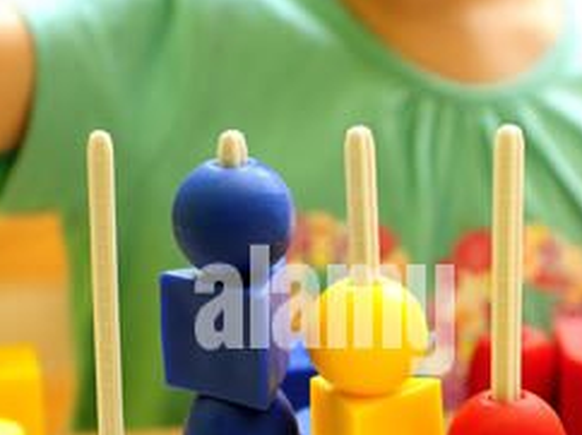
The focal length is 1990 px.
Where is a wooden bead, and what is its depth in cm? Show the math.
Pixel: (222, 337)
Endpoints: (159, 277), (277, 388)
Span in pixels = √((277 − 159)² + (388 − 277)²) = 162 px
Real span ≈ 5.2 cm
Depth = focal length × real span / span in pixels = 1990 × 5.2 / 162 = 63.9 cm
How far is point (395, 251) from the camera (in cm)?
99.9
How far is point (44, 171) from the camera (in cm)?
96.5
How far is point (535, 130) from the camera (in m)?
1.016
